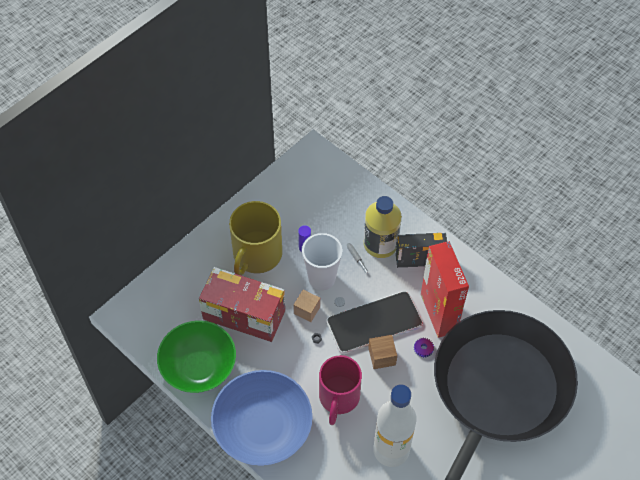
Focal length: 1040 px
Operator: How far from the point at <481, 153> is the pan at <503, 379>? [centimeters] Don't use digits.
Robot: One hundred twenty-six centimetres.
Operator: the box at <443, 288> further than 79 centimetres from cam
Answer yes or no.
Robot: Yes.
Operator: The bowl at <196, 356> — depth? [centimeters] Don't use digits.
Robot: One hundred eighty centimetres.
